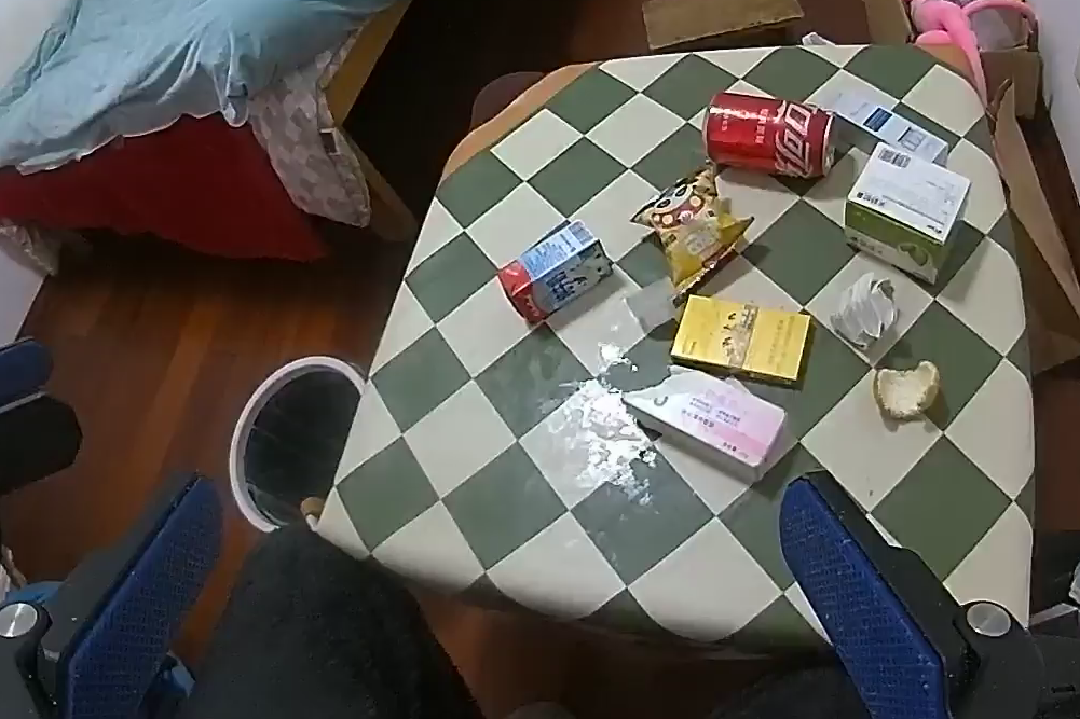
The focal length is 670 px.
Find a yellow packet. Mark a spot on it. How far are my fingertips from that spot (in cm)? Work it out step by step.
Where the fingertips would meet: at (509, 466), depth ≈ 12.9 cm
Yellow packet: at (696, 226), depth ≈ 51.6 cm
Forward = object depth − fingertip depth = 51.6 − 12.9 = 38.7 cm
Right of the fingertips ≈ 15.2 cm
Down from the fingertips ≈ -8.1 cm
Straight-line distance = √(forward² + right² + down²) = √(38.7² + 15.2² + (-8.1)²) = 42.4 cm
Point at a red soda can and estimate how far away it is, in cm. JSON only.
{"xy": [762, 134], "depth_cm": 51.8}
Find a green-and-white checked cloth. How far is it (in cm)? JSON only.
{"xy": [497, 469], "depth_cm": 51.5}
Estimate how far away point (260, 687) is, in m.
0.413
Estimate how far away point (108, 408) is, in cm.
145.4
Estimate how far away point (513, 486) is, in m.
0.501
